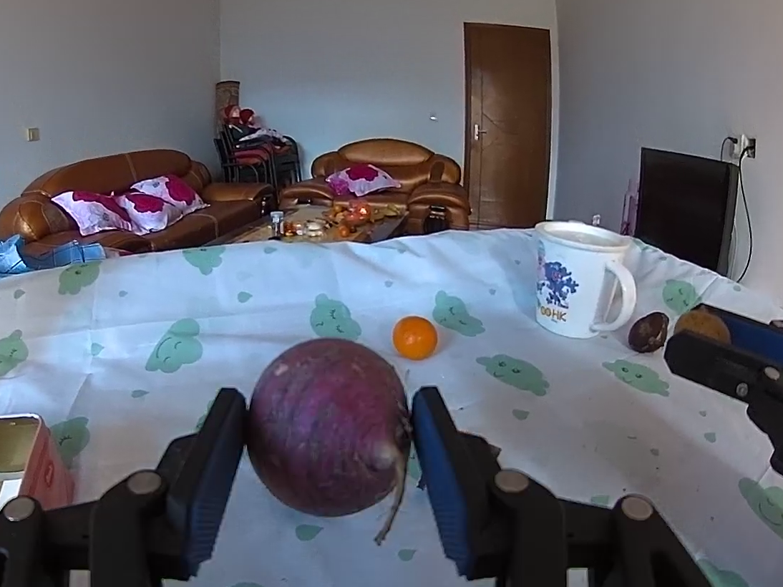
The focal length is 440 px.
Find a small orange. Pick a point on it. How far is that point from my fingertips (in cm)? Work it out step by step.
Where the fingertips would meet: at (327, 401), depth ~ 13.1 cm
Small orange: at (414, 336), depth ~ 34.2 cm
Ahead = object depth - fingertip depth = 34.2 - 13.1 = 21.1 cm
Right of the fingertips ~ 6.9 cm
Down from the fingertips ~ 0.5 cm
Distance = sqrt(ahead**2 + right**2 + down**2) = sqrt(21.1**2 + 6.9**2 + 0.5**2) = 22.2 cm
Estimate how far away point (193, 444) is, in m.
0.09
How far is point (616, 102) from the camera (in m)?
2.43
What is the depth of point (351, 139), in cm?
426.6
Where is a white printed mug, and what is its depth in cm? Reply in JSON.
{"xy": [581, 279], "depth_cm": 35.0}
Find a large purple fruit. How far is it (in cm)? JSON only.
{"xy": [328, 426], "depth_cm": 10.1}
